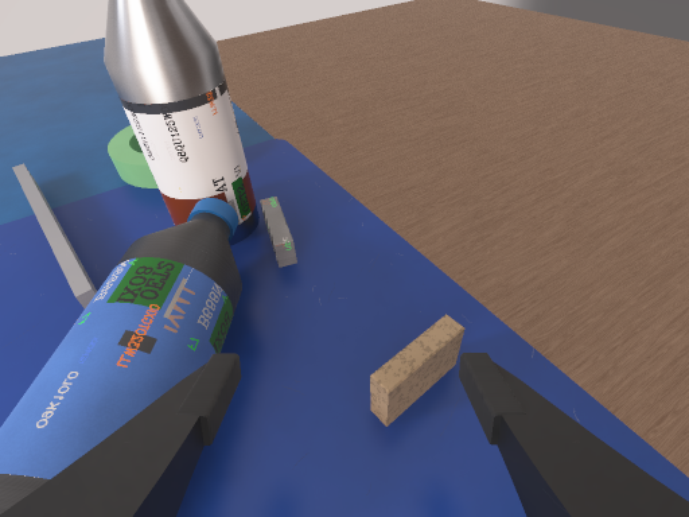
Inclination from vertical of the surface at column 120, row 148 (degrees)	90
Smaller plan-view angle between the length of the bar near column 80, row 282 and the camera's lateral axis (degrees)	49
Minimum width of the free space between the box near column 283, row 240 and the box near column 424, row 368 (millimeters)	113
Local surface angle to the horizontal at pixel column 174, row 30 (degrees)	63
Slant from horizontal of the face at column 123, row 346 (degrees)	20
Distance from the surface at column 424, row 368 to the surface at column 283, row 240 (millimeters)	129
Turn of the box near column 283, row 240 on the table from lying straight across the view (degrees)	71
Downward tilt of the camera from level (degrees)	43
